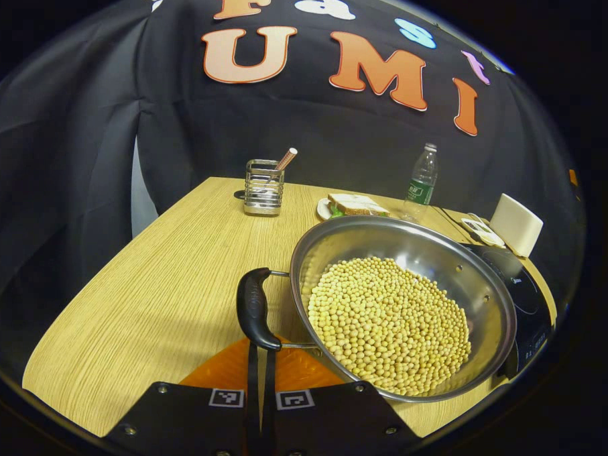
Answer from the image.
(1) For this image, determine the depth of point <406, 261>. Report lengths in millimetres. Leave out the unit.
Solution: 297
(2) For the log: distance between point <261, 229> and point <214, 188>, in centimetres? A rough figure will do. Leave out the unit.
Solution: 22
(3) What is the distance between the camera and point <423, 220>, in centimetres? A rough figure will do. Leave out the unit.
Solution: 51
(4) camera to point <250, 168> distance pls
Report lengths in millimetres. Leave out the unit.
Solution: 371
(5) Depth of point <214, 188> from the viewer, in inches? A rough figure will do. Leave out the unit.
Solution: 19
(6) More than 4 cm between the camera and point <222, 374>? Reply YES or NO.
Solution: YES
